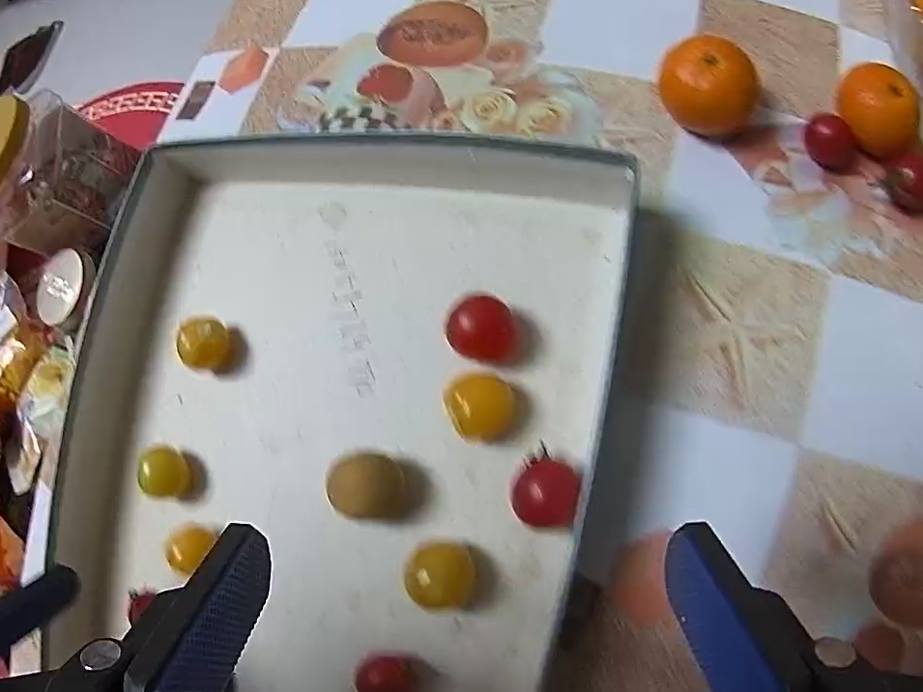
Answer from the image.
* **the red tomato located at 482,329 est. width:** 2cm
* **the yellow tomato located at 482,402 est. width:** 2cm
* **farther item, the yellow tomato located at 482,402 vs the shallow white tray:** the shallow white tray
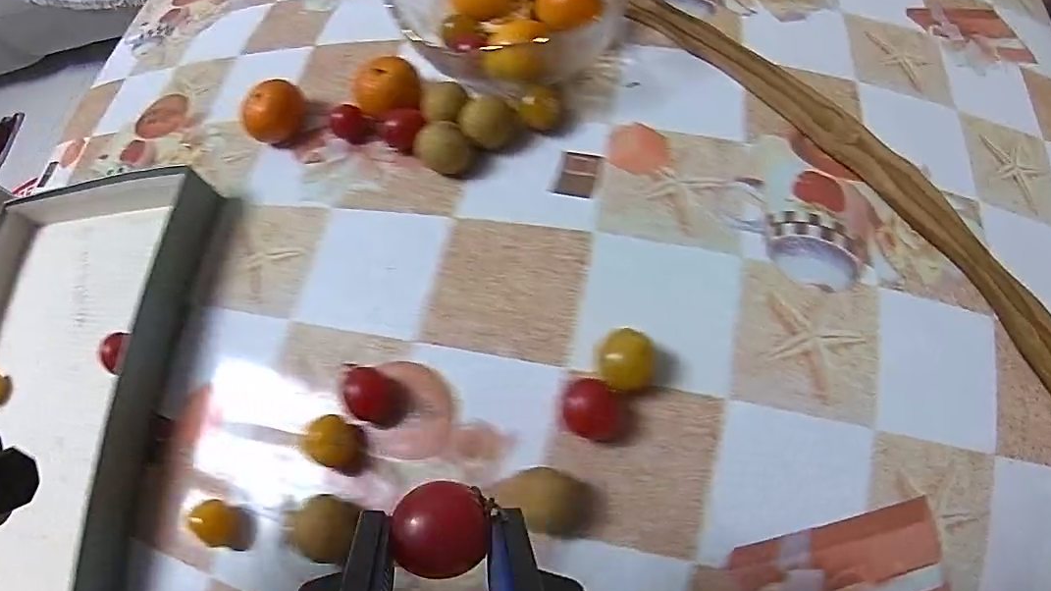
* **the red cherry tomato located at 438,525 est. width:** 2cm
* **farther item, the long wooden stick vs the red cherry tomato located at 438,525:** the long wooden stick
